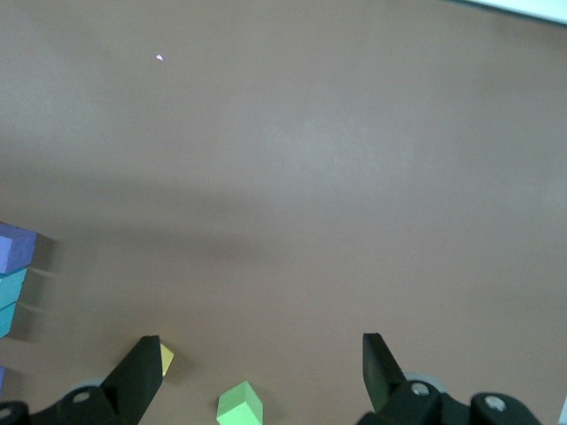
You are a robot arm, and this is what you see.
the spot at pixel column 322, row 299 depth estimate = 63.0 centimetres
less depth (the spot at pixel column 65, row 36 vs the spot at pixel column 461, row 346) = The spot at pixel column 65, row 36
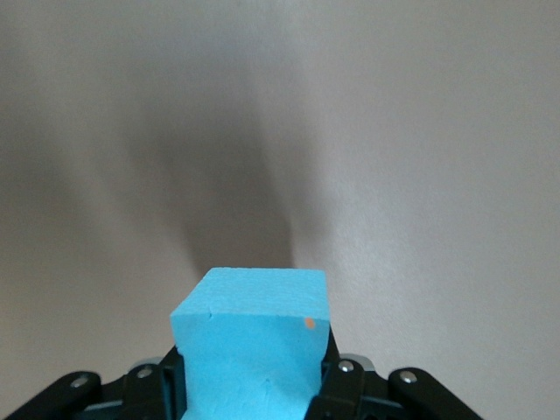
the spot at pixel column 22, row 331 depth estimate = 25.2 centimetres
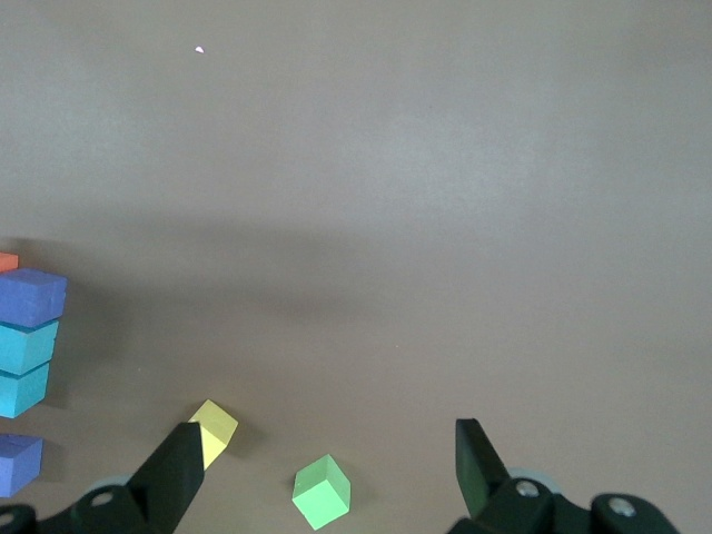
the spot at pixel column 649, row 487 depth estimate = 65.0 centimetres
